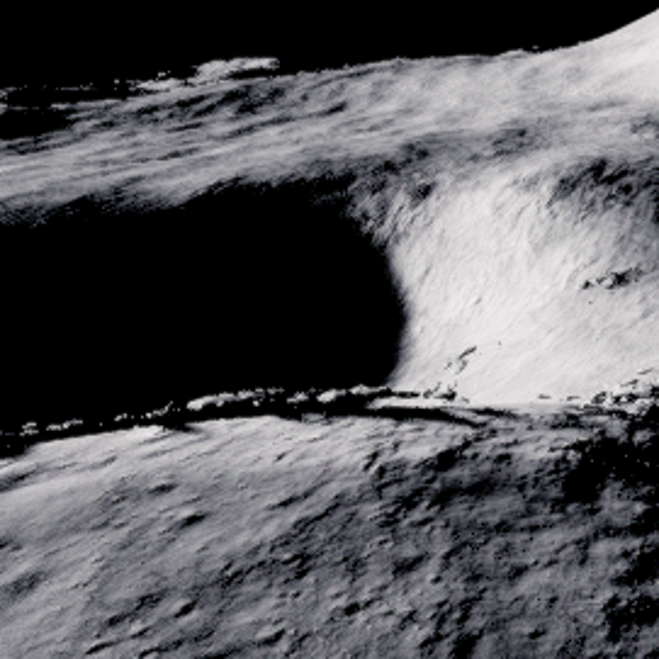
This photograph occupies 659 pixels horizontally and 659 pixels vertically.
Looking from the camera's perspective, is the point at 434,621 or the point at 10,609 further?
the point at 10,609

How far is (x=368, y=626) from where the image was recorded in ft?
40.7

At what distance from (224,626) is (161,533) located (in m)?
3.06

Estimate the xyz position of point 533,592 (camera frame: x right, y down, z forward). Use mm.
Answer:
(3295, 4126, 13165)

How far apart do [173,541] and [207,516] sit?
926 mm

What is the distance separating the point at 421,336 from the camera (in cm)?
7587

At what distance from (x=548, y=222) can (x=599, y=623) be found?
6748 centimetres

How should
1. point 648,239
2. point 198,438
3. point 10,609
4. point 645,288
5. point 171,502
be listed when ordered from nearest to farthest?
point 10,609 → point 171,502 → point 198,438 → point 645,288 → point 648,239

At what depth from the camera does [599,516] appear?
1560cm

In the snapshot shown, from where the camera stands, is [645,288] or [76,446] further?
[645,288]

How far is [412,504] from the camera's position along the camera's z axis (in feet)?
51.3

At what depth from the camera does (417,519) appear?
1514cm

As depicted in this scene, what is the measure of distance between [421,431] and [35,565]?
9.10 meters

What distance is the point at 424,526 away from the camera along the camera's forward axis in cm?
1490

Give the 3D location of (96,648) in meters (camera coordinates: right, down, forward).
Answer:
(-3.45, 4.62, 12.30)

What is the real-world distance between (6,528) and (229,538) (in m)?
4.58

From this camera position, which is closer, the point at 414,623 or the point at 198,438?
the point at 414,623

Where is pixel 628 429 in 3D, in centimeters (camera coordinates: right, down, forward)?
(814, 259, 2161)

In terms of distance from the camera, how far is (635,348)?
5331cm

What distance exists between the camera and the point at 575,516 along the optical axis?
15.6 meters

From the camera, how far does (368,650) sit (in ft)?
39.1

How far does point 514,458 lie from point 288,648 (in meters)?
7.72

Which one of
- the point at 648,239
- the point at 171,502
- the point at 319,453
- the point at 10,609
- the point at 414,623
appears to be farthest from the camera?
the point at 648,239
